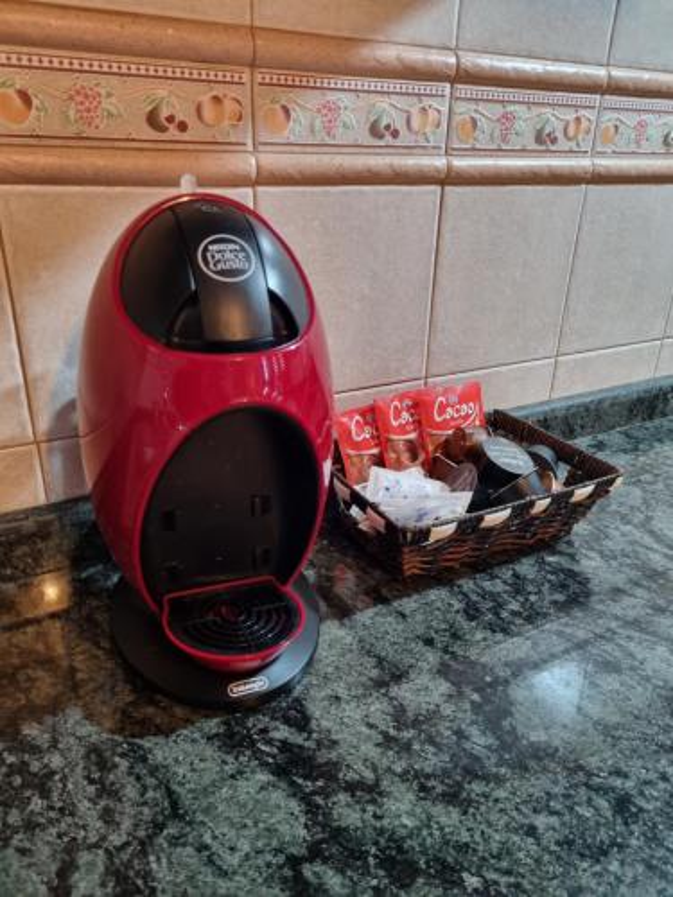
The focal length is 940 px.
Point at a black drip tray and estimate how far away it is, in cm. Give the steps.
Pixel: (234, 619)
Opposite edges: (166, 623), (298, 616)
Span in the image = √((298 − 166)² + (623 − 616)²) = 132 px
Physical span ≈ 8.2 cm
Distance from the camera = focal length × physical span ÷ span in the image = 940 × 8.2 ÷ 132 = 58.4 cm
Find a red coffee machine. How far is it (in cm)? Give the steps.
Pixel: (209, 449)
Opposite edges: (194, 194), (223, 704)
Span in the image = √((223 − 194)² + (704 − 194)²) = 511 px
Physical span ≈ 29.2 cm
Distance from the camera = focal length × physical span ÷ span in the image = 940 × 29.2 ÷ 511 = 53.7 cm
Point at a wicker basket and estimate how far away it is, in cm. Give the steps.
Pixel: (483, 526)
Opposite edges: (361, 544), (620, 479)
Span in the image = √((620 − 361)² + (544 − 479)²) = 267 px
Physical span ≈ 19.4 cm
Distance from the camera = focal length × physical span ÷ span in the image = 940 × 19.4 ÷ 267 = 68.3 cm
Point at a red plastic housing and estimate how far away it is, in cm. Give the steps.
Pixel: (180, 402)
Opposite edges: (90, 488), (305, 280)
Span in the image = √((305 − 90)² + (488 − 280)²) = 299 px
Physical span ≈ 16.6 cm
Distance from the camera = focal length × physical span ÷ span in the image = 940 × 16.6 ÷ 299 = 52.2 cm
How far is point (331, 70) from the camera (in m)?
0.659
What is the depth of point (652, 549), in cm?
73.9
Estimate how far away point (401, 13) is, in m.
0.671
